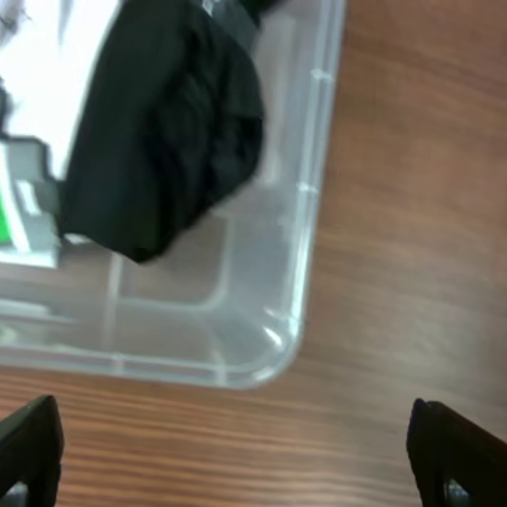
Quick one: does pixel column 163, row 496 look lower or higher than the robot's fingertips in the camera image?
In the camera image, pixel column 163, row 496 appears lower than the robot's fingertips.
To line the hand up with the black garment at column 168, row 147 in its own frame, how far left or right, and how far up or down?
Go 35 mm left and 30 mm up.
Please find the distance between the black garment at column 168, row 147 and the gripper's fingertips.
Around 136 mm to the black garment at column 168, row 147.
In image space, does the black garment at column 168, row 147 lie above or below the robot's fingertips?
The black garment at column 168, row 147 appears above the robot's fingertips in the picture.
